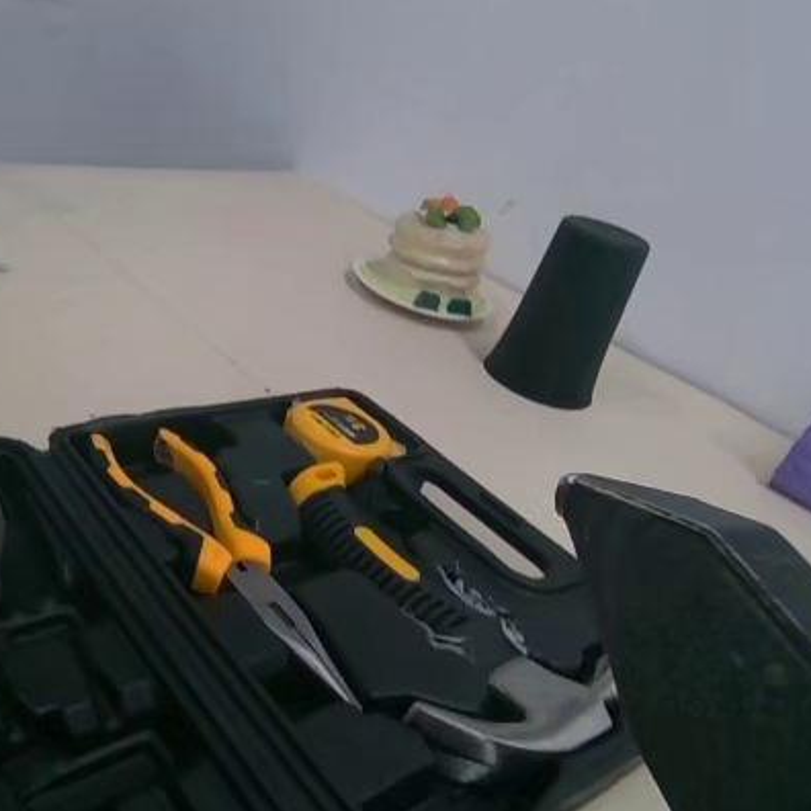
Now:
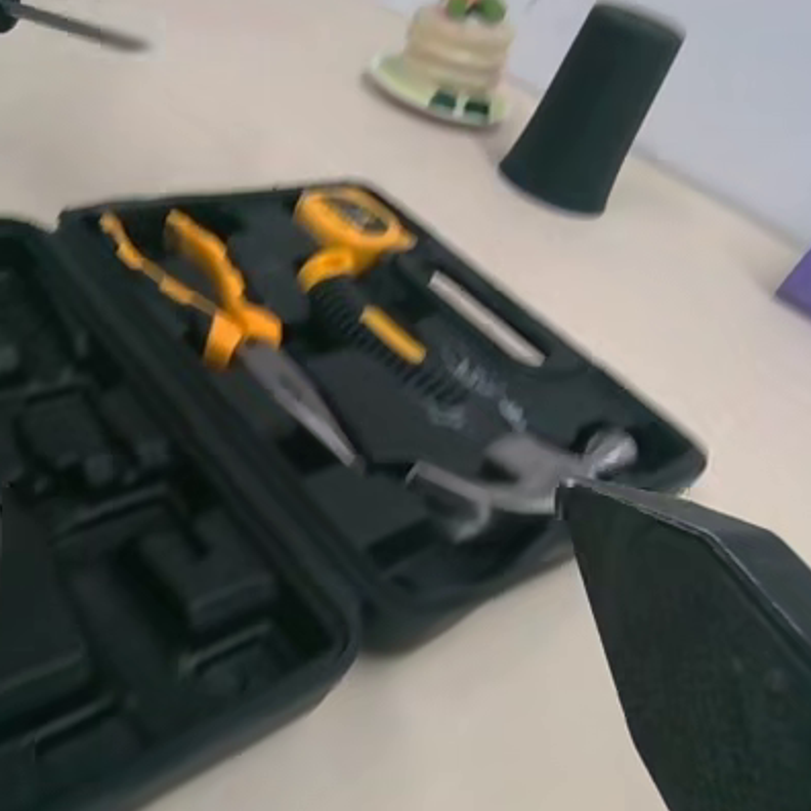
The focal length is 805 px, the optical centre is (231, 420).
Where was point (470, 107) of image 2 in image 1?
[452, 306]
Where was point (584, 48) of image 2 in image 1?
[557, 257]
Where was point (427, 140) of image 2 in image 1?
[412, 338]
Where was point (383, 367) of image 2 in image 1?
[379, 588]
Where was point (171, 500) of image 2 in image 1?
[156, 750]
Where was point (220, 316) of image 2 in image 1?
[210, 537]
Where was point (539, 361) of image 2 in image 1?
[540, 573]
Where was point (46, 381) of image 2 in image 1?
[28, 615]
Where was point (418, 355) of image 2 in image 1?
[415, 573]
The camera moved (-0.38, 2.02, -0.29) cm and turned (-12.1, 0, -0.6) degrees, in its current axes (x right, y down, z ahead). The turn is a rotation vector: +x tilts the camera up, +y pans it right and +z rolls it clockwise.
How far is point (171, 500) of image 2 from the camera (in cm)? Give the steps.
Same point in image 1: (156, 750)
Lens distortion: small
Without the rotation = (156, 750) rotated by (12.1, 0, 0.6) degrees = (158, 564)
Disparity in y = 564 − 500 = 64 px
Pixels from centre = 564 − 420 = 144 px
Depth = (focal length × move down − pixels from centre × move ahead) ÷ disparity = (805 × 2.02 − 144 × (-0.29)) ÷ 64 = (1626.1 − (-41.76)) ÷ 64 = 1667.86 ÷ 64 = 26.1 cm
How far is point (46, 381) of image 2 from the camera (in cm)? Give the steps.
Same point in image 1: (28, 615)
Lens distortion: small
Without the rotation = (28, 615) rotated by (12.1, 0, 0.6) degrees = (32, 439)
Disparity in y = 439 − 381 = 58 px
Pixels from centre = 439 − 420 = 19 px
Depth = (focal length × move down − pixels from centre × move ahead) ÷ disparity = (805 × 2.02 − 19 × (-0.29)) ÷ 58 = (1626.1 − (-5.51)) ÷ 58 = 1631.61 ÷ 58 = 28.1 cm
